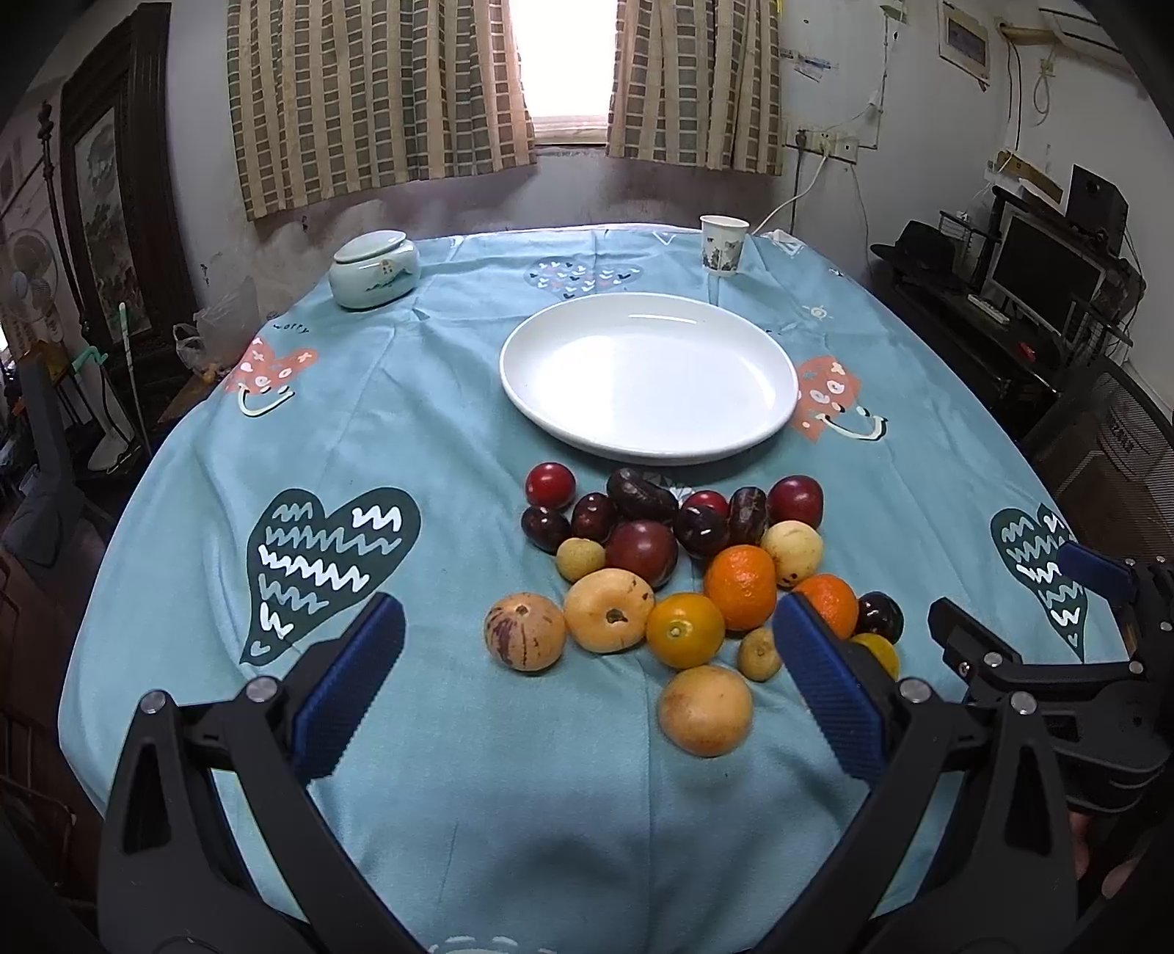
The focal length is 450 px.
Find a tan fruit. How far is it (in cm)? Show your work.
Position in the image: (609, 604)
Edges: (567, 624), (653, 595)
Apparent size = sqrt((653 - 567)^2 + (624 - 595)^2) = 91 px
Actual size: about 4.5 cm
Distance from the camera = focal length * actual size / apparent size = 450 * 4.5 / 91 = 22.3 cm
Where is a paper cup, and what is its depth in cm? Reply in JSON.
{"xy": [723, 236], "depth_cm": 55.9}
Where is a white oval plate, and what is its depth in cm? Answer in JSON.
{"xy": [629, 376], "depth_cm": 39.7}
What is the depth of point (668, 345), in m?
0.44
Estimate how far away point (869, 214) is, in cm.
106.4
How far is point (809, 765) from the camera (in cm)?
16.7
